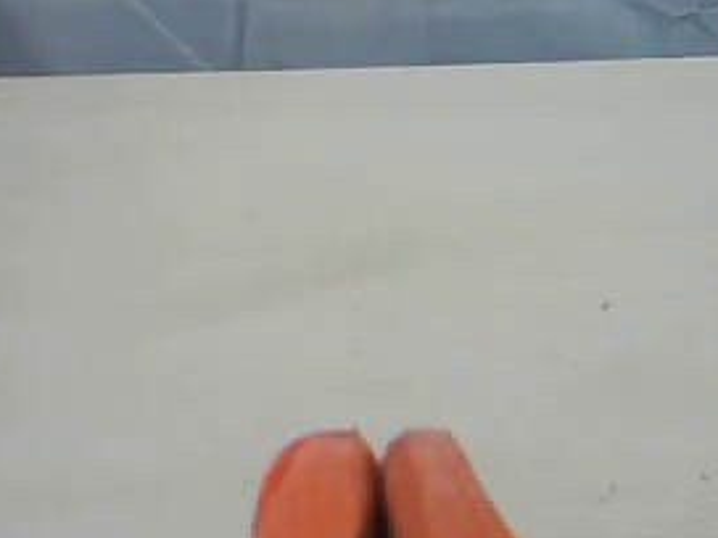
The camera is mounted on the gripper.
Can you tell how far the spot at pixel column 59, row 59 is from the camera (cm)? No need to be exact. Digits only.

79

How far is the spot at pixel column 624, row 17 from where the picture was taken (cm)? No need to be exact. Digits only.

74

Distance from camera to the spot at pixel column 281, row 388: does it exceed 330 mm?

yes

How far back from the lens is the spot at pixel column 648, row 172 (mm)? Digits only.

580

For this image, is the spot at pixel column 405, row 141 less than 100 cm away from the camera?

yes

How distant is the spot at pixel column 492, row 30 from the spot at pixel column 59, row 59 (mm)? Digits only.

266

